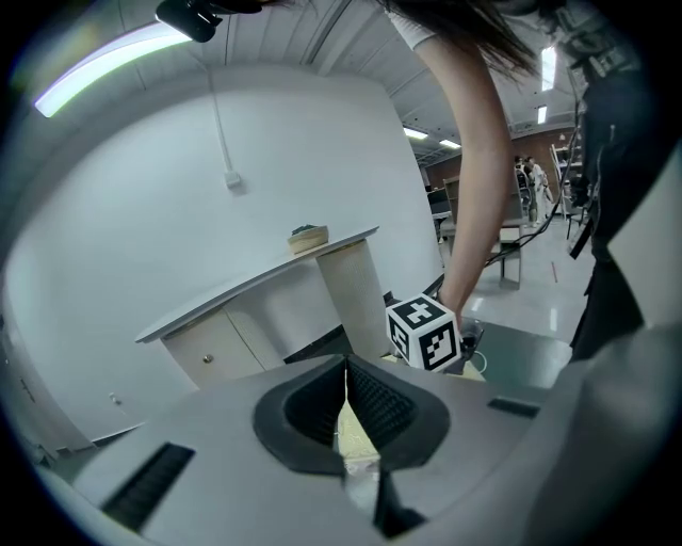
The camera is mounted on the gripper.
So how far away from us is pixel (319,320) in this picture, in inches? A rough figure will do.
Approx. 47 inches
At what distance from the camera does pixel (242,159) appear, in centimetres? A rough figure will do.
Approx. 83 centimetres
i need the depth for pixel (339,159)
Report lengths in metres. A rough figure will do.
Approx. 1.15 metres
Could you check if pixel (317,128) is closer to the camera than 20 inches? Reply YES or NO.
NO
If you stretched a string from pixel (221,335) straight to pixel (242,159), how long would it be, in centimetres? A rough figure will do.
Approx. 106 centimetres
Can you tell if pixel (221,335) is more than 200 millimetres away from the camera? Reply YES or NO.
YES
